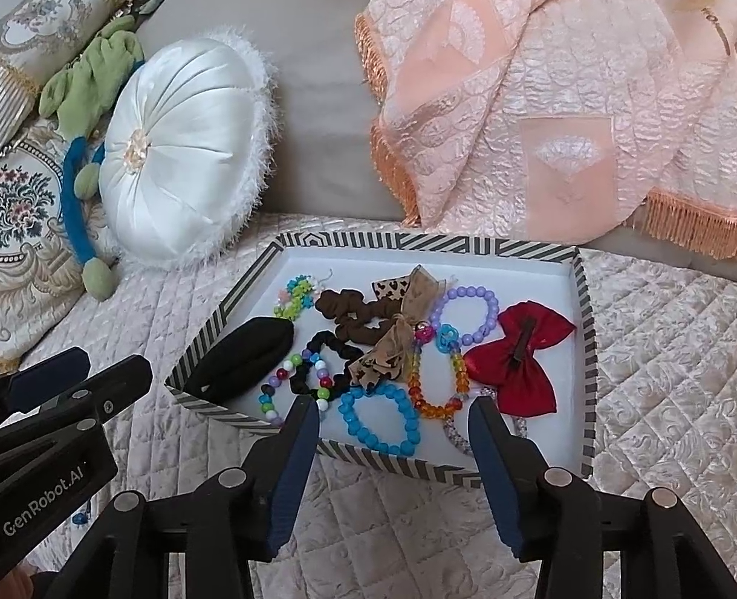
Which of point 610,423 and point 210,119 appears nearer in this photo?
point 610,423

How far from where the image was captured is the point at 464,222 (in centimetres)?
42.6

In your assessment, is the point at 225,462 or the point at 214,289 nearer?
the point at 225,462

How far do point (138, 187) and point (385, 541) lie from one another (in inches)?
21.24

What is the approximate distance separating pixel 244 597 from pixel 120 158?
646mm

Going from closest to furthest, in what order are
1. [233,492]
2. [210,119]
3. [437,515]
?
[233,492], [437,515], [210,119]

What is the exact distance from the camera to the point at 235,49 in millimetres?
432

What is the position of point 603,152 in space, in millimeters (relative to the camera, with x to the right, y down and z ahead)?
(223, -144, 288)

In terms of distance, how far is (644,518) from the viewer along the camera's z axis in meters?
0.052

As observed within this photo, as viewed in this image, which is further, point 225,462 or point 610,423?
point 225,462

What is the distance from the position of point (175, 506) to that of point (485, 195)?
412mm

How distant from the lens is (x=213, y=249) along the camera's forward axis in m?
0.473

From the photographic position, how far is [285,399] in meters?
0.290

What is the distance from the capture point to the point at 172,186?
1.429 feet

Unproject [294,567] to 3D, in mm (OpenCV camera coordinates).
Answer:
(-49, 168, 188)

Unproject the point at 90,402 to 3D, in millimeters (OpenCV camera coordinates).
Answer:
(-99, 35, 102)

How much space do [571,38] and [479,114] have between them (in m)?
0.138

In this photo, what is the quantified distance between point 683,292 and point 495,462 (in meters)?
0.363

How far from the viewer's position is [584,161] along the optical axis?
304 mm

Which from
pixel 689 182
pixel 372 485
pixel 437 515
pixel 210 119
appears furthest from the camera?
pixel 210 119

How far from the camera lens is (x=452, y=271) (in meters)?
0.371

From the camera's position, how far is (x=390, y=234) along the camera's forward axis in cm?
38.1

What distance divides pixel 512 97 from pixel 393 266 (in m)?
0.225
